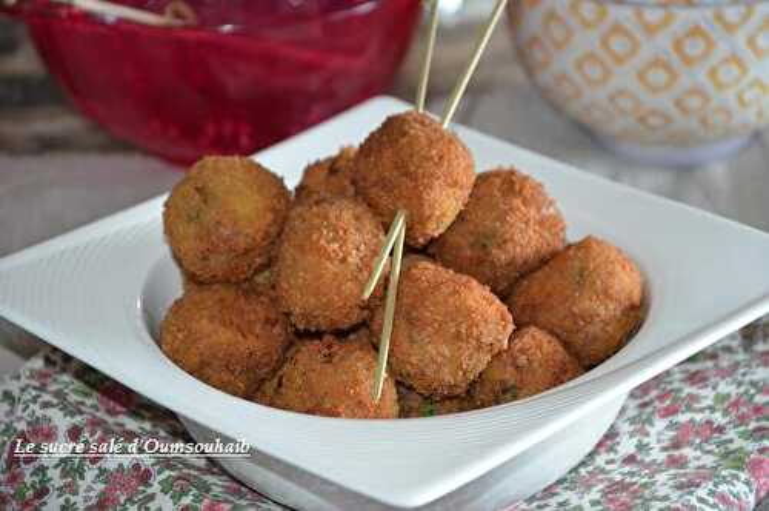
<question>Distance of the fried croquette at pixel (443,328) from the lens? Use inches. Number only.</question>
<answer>19.6</answer>
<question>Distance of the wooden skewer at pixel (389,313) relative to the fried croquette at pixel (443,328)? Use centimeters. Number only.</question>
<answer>1.8</answer>
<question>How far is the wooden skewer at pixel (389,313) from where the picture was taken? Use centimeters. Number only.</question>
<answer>48.8</answer>
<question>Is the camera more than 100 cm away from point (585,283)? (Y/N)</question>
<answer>N</answer>
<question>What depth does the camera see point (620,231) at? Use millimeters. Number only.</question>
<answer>571</answer>
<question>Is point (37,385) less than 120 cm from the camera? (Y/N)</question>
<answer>Y</answer>
